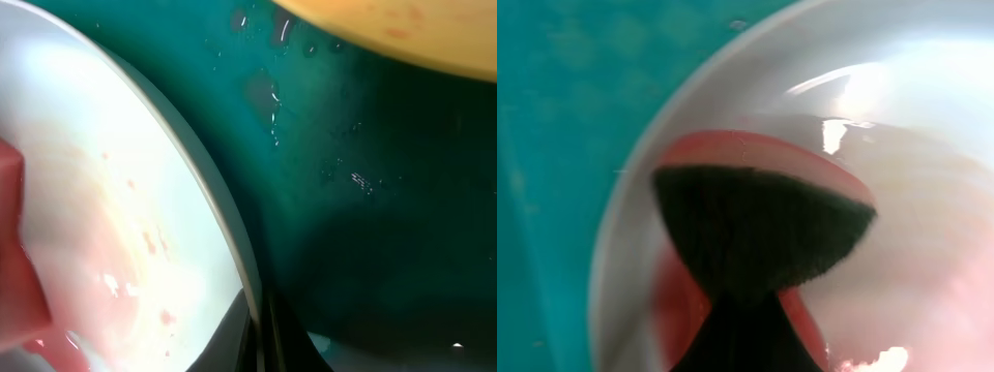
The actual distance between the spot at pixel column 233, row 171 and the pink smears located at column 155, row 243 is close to 1.5 in.
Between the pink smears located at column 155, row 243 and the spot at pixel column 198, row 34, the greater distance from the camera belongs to the pink smears located at column 155, row 243.
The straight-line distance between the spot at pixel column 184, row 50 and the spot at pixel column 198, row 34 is 0.2 in.
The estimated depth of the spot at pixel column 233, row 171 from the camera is 3.7 in.
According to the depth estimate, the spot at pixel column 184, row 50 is 3.7 in from the camera.
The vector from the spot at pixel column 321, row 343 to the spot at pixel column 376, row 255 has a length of 1.3 in.
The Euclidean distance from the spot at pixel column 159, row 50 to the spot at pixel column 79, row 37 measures 1.1 in.
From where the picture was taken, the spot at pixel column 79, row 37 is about 4.1 in away.
